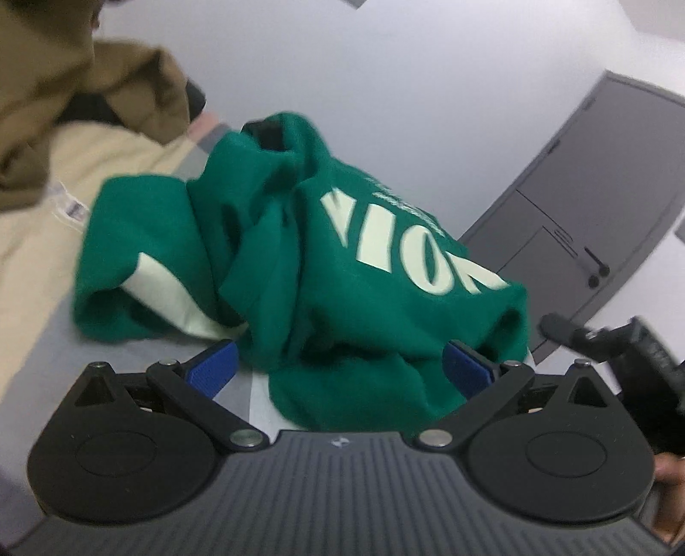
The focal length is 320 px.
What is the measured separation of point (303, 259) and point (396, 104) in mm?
1424

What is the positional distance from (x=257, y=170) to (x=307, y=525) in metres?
0.23

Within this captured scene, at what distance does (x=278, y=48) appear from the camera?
1.15 meters

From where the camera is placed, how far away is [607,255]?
3.290 feet

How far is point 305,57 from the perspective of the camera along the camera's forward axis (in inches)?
46.75

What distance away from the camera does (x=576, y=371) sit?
7.8 cm

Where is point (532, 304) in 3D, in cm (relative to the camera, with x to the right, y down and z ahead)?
(85.2, 13.0, 125.7)

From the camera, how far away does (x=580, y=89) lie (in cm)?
126.6

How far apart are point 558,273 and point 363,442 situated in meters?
1.49

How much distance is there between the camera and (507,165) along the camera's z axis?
5.167 feet

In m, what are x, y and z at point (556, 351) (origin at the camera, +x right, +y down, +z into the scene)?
(0.863, 0.309, 1.062)

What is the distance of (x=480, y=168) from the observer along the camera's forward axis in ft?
5.20

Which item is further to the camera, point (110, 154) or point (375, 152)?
point (375, 152)

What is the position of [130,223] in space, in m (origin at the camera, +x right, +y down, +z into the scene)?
(-0.148, -0.037, 0.185)

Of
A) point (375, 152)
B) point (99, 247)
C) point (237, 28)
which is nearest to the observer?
point (99, 247)

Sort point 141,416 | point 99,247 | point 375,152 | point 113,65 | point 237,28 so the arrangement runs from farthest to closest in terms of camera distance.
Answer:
1. point 375,152
2. point 237,28
3. point 113,65
4. point 99,247
5. point 141,416

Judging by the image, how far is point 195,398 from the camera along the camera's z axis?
0.07 m

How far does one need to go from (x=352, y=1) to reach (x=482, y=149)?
1018mm

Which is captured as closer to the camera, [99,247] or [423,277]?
[99,247]

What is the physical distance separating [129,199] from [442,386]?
0.28 meters

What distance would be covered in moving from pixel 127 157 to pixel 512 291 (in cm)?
48.3

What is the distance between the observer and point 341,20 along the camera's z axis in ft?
3.58

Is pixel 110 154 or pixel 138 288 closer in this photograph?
pixel 138 288
